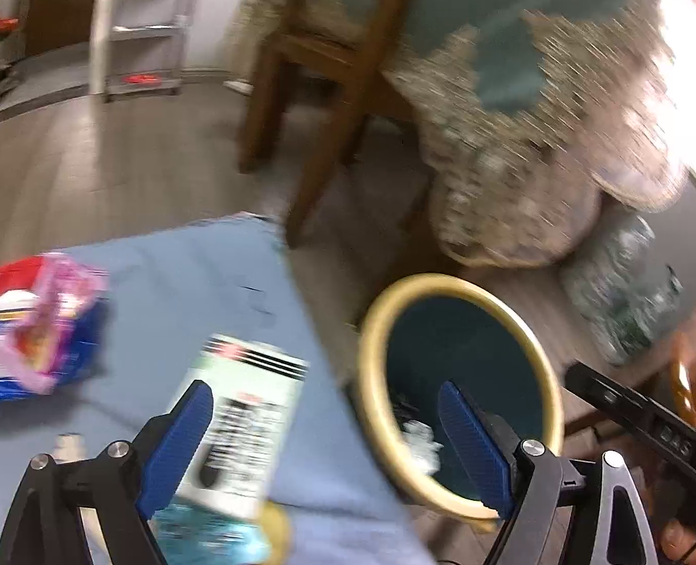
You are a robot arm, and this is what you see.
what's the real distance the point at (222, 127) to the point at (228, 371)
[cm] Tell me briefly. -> 100.6 cm
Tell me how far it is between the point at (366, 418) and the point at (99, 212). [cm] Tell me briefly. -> Straight line: 70.8 cm.
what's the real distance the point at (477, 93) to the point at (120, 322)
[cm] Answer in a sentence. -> They're about 42.0 cm apart.
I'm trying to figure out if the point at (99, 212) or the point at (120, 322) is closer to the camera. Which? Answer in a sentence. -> The point at (120, 322) is closer to the camera.
